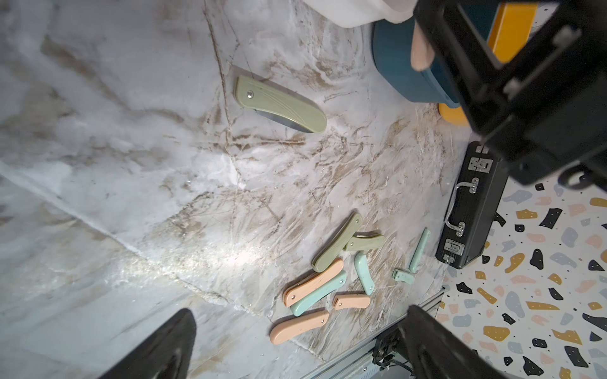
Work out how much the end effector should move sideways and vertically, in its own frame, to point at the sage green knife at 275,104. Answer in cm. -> left: 2.2 cm and up: 7.1 cm
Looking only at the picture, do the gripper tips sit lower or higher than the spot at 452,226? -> lower
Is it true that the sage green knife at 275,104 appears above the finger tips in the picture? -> yes
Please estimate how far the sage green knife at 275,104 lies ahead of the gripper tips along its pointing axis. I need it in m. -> 0.142 m
